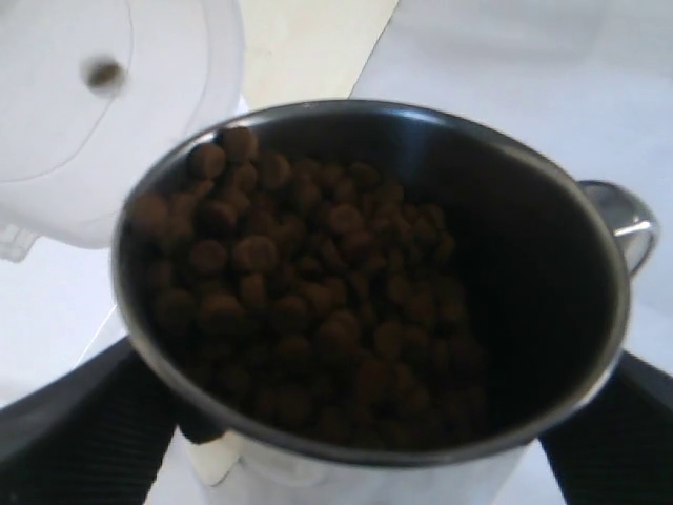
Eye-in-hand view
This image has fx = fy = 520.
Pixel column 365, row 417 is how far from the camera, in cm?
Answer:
8.8 centimeters.
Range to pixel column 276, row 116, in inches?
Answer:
4.8 inches.
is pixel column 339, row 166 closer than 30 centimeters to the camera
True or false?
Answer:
True.
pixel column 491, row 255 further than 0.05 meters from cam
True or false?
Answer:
True.
